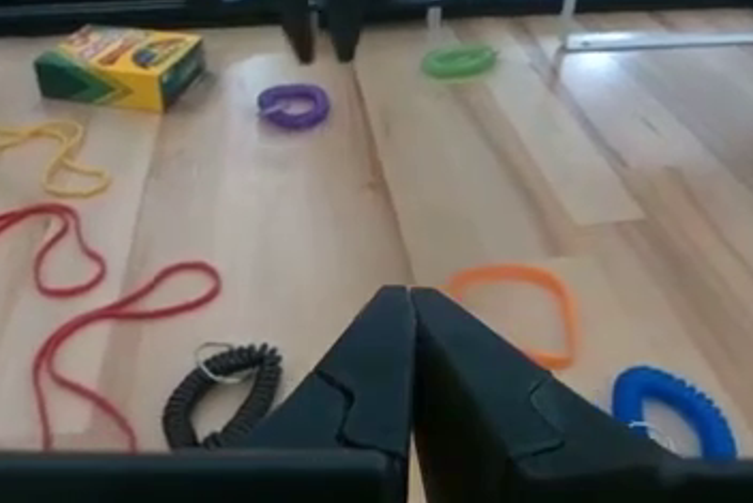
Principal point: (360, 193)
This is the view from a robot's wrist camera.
### With the camera at the origin and axes x right, y down, z forward, what are the coordinates of the black coil in inches?
(-1.8, 2.6, 10.9)

